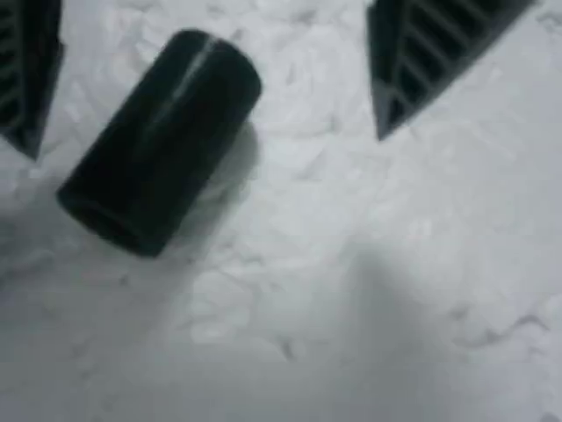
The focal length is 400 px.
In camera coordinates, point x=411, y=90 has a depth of 8 cm.
